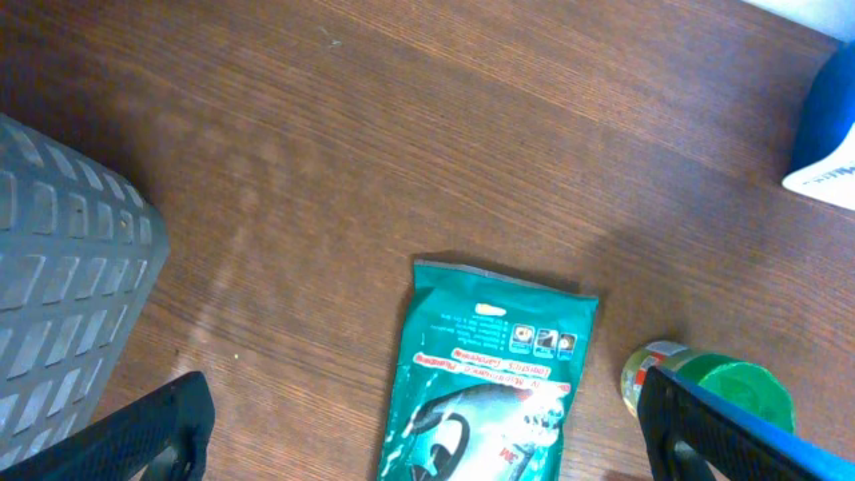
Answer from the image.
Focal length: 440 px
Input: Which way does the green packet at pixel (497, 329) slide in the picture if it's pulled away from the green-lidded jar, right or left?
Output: left
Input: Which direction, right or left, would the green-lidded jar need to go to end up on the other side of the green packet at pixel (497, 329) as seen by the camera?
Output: left
